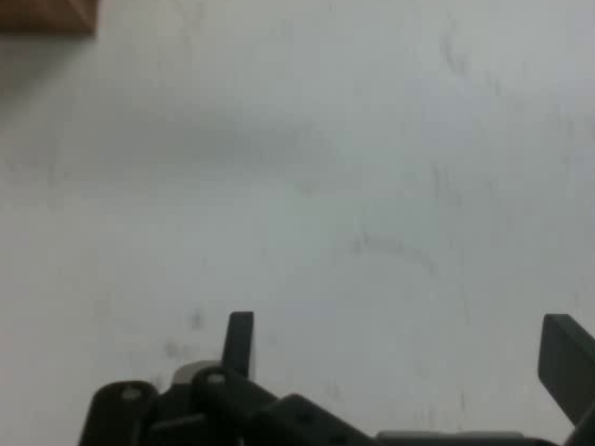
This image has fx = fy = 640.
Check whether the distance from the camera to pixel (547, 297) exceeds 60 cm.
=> No.
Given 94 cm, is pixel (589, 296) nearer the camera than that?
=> Yes.
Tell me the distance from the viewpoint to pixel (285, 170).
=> Approximately 38.9 cm.
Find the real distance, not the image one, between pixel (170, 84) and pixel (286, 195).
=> Approximately 10.0 cm.
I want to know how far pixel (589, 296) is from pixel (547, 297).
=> Approximately 2.4 cm.
